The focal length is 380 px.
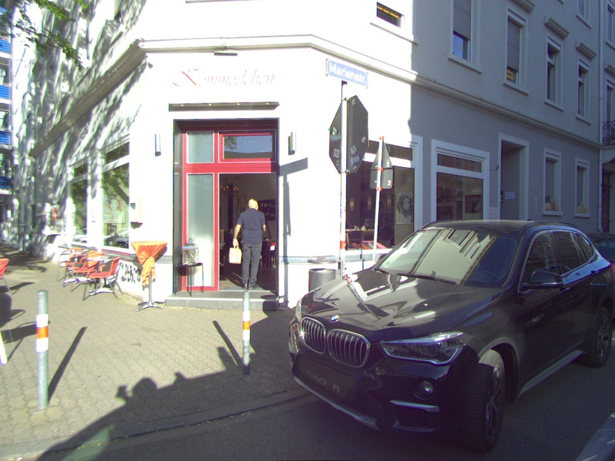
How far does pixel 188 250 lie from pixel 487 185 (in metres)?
7.82

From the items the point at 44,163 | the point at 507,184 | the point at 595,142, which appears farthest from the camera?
the point at 44,163

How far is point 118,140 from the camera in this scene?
8.33 m

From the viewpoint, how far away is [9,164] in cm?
2703

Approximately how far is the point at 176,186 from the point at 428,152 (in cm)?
549

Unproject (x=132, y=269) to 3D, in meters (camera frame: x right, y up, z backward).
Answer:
(-3.35, -0.71, -7.43)

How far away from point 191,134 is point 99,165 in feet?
12.2

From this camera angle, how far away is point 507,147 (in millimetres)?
11913

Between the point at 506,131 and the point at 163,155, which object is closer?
the point at 163,155

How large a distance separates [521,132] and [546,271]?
30.1 ft

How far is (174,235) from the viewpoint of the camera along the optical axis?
274 inches

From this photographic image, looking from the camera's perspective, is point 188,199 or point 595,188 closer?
point 188,199

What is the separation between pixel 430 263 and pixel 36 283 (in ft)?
30.0

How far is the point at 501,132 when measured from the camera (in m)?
10.4

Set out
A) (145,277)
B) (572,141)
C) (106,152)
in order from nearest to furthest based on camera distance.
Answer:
(145,277)
(106,152)
(572,141)

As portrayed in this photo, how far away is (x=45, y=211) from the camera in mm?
12855

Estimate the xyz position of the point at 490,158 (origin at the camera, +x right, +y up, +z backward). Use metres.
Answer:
(4.95, 1.89, -10.15)

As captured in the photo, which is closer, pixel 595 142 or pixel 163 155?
pixel 163 155

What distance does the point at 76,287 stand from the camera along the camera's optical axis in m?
8.50

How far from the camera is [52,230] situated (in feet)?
42.8

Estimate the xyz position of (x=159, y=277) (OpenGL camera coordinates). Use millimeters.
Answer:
(-2687, -815, -7017)

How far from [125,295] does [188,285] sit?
4.32 feet

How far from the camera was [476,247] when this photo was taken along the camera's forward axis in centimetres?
530
